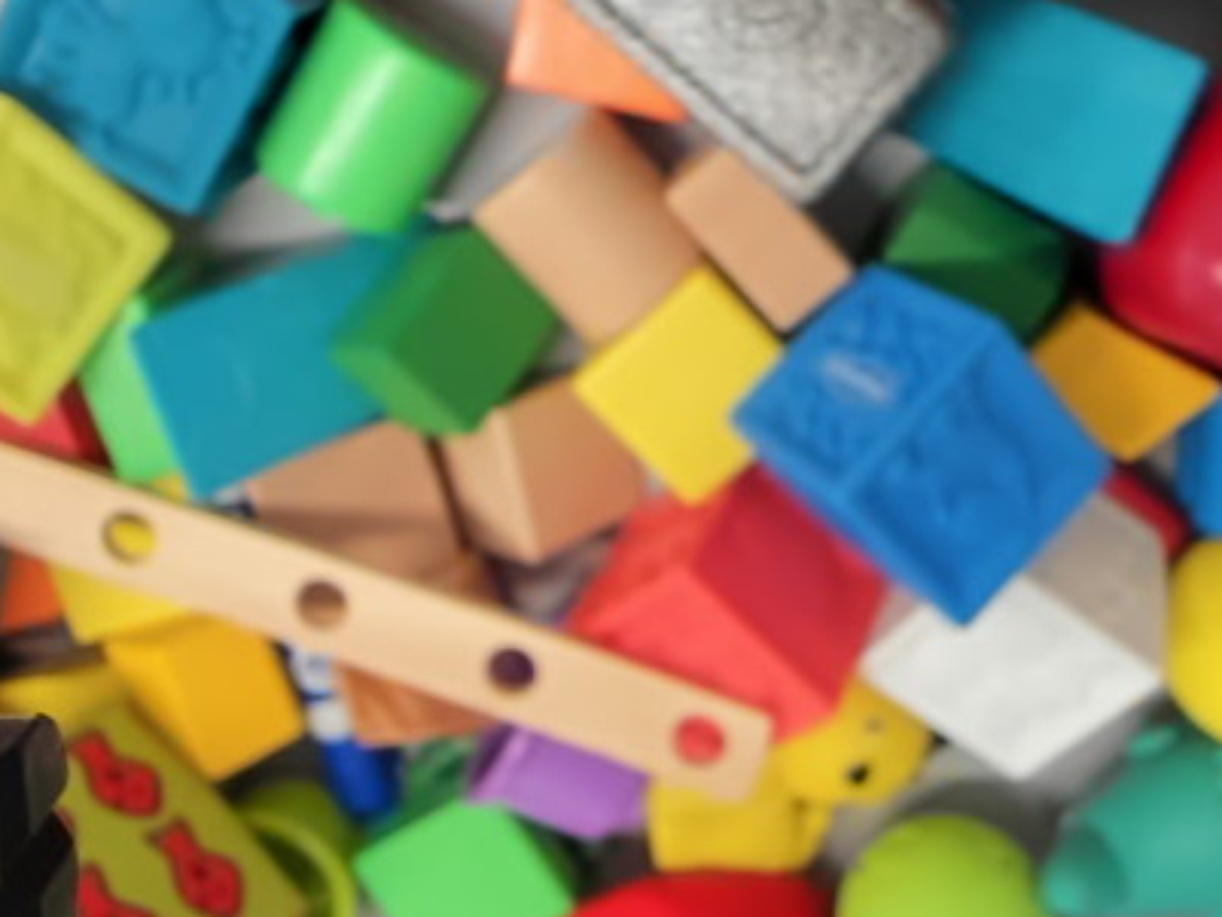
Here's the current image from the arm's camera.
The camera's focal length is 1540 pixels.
Does the blue cube located at (900,415) have a width larger than 4 centimeters? Return a boolean.
true
Depth reading at the blue cube located at (900,415)?
33.2 centimeters
